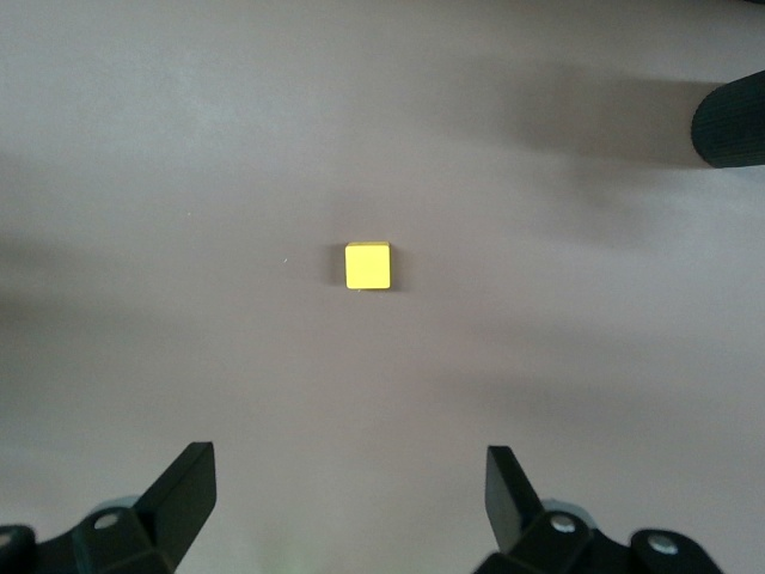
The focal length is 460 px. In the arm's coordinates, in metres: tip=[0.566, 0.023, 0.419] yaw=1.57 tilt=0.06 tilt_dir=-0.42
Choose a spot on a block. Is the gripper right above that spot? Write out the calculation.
Block: pixel (369, 264)
Going straight down, the gripper lands at: (380, 287)
Gap right in the picture: about -0.011 m
Gap up in the picture: about 0.026 m
Picture right, in the arm's axes = (cos(yaw), sin(yaw)) = (cos(1.57), sin(1.57)) = (0.001, 1.000)
Picture up, in the arm's axes = (-sin(yaw), cos(yaw)) = (-1.000, 0.001)
Move = gap right * picture right + gap up * picture up = -0.011 * (0.001, 1.000) + 0.026 * (-1.000, 0.001) = (-0.026, -0.011) m
Target = tip + move = (0.566, 0.023) + (-0.026, -0.011) = (0.540, 0.012) m
Distance to move = sqrt((-0.026)^2 + (-0.011)^2) = 0.028 m
Lined up (within 0.02 m)? 0.028 >= 0.02, so no
